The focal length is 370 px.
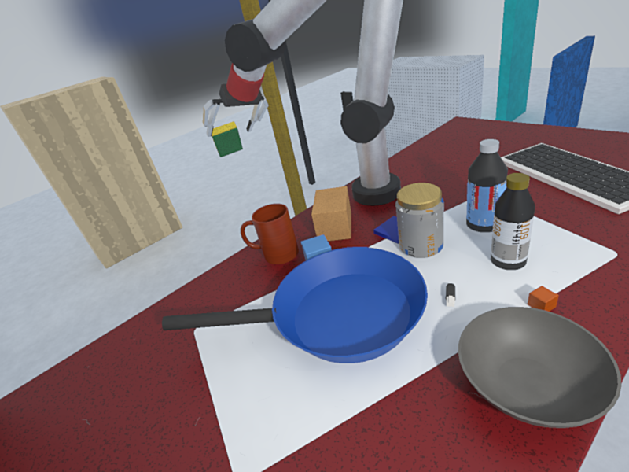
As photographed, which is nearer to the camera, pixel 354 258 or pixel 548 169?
pixel 354 258

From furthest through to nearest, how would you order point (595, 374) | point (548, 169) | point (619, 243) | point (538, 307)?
point (548, 169), point (619, 243), point (538, 307), point (595, 374)

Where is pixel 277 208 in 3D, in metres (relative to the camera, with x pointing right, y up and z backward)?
(-0.074, 0.057, -0.762)

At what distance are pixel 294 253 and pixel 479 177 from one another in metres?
0.373

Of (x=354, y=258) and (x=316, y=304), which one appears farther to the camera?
(x=354, y=258)

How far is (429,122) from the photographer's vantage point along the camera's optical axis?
2.287 meters

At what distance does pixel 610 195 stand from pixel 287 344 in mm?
660

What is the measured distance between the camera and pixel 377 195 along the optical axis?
0.852 meters

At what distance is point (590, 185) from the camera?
0.750m

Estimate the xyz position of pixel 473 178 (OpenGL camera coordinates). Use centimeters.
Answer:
(28.4, 10.2, -66.9)

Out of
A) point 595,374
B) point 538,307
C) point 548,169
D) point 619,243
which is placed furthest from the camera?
point 548,169

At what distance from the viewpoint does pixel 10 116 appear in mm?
1901

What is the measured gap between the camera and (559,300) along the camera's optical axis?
55.0 cm

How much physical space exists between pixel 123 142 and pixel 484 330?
7.763ft

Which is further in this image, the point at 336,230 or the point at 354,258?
the point at 336,230

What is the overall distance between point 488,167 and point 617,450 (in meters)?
1.021

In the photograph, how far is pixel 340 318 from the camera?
0.597 m

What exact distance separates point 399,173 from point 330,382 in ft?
2.073

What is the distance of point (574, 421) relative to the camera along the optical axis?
38.9 centimetres

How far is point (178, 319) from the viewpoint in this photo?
0.569 metres

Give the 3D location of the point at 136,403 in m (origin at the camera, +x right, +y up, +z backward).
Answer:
(-0.259, -0.243, -0.545)

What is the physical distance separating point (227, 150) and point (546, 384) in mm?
922

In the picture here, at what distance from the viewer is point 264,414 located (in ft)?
1.606
